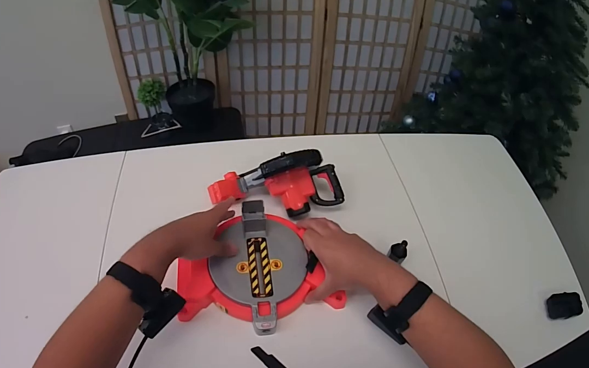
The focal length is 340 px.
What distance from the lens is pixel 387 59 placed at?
1291mm

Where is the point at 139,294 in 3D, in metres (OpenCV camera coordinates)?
(-0.171, 0.122, 0.329)

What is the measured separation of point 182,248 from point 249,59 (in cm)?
99.2

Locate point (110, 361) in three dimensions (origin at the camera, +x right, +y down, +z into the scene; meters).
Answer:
(-0.196, 0.192, 0.285)

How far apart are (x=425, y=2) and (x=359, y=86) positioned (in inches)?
18.60

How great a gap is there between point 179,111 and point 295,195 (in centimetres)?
76.5

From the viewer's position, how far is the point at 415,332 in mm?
364

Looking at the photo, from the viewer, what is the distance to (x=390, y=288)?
39.2cm

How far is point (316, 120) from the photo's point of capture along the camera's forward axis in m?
1.443

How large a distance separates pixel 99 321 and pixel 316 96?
1227 mm

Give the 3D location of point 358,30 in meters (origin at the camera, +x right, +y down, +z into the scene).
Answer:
(0.256, -0.586, 1.174)

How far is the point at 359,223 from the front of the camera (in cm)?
59.5

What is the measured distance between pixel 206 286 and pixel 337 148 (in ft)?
1.406

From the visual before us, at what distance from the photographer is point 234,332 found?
451mm

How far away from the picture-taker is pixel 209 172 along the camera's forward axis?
2.067ft

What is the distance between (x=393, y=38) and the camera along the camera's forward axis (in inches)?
48.23

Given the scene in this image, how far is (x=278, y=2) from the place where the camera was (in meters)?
1.064
